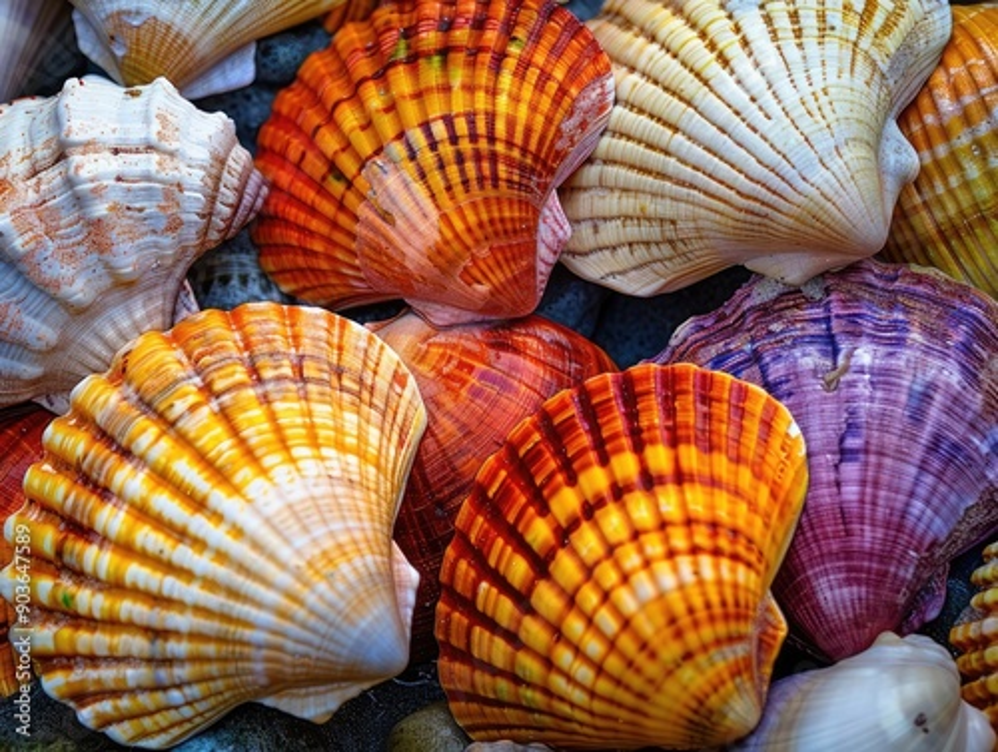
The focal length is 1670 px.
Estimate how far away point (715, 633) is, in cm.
21.6
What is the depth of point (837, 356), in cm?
24.2
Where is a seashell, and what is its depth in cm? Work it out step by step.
Location: (625, 565)
Edges: (509, 737), (741, 381)
Size in pixels = √((741 - 509)² + (737 - 381)²) = 425 px
Physical size ≈ 5.7 cm
Distance from the camera = focal length · physical size / size in pixels = 1670 · 5.7 / 425 = 22.4 cm
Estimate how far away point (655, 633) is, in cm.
21.6
